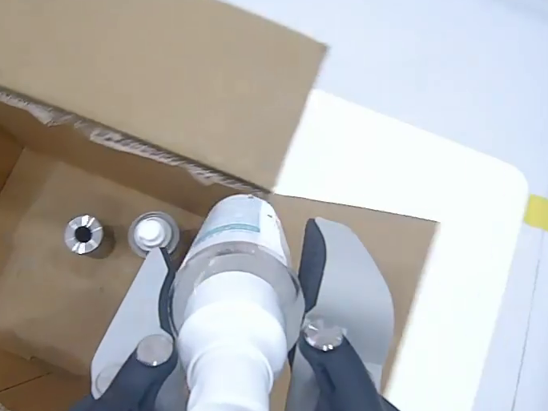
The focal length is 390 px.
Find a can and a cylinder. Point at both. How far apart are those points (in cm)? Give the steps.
Can: pixel (153, 231), depth ≈ 33.5 cm
Cylinder: pixel (85, 235), depth ≈ 40.4 cm
Gap across the image ≈ 8.8 cm
Depth gap = 40.4 − 33.5 = 6.9 cm
Total distance = √(gap across the image² + depth gap²) = √(8.8² + 6.9²) = 11.2 cm
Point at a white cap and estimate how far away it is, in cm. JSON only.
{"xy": [237, 282], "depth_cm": 9.6}
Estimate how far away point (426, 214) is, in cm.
46.9
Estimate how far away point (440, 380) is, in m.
0.438
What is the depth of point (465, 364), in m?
0.443
